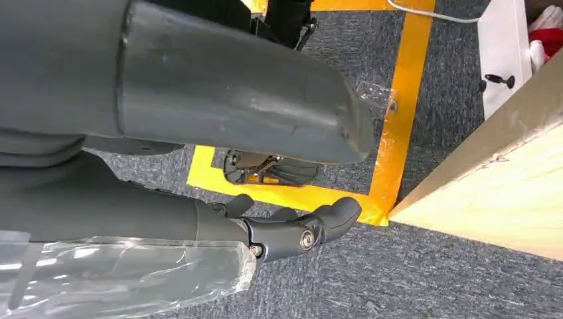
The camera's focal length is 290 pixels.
What depth would a depth sensor at the camera report for point x=431, y=297? [mm] A rough figure will do. Format: JSON
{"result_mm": 546}
What depth would a depth sensor at the camera report for point x=536, y=274? [mm] A rough figure will do. Format: JSON
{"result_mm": 507}
What depth would a depth sensor at the camera report for point x=520, y=48? [mm] A rough figure will do. Format: JSON
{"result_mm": 454}
What depth would a depth sensor at the camera report for point x=214, y=151? [mm] A rough figure will do. Format: JSON
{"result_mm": 749}
What depth would a depth sensor at the camera report for point x=424, y=232? [mm] A rough figure will do. Format: JSON
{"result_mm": 569}
What depth would a depth sensor at the camera report for point x=380, y=183? [mm] A rough figure will do. Format: JSON
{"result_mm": 617}
What's the distance to point x=538, y=44 from the camera position? [mm] A rough figure will do. Format: JSON
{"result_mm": 450}
Can you measure point x=520, y=48 to point x=424, y=232? [mm] A rough figure will do. Format: JSON
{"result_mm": 354}
